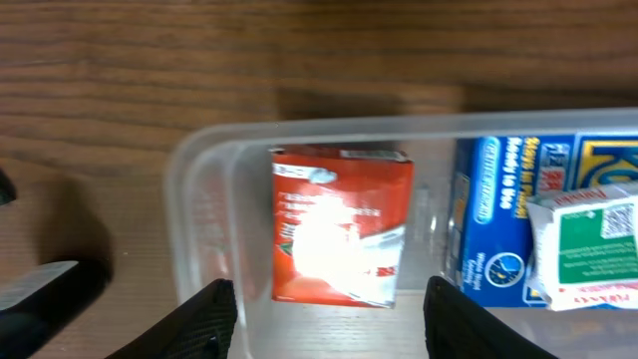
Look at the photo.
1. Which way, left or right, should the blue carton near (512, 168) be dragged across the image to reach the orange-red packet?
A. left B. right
A
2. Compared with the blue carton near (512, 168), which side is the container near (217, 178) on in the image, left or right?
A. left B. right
A
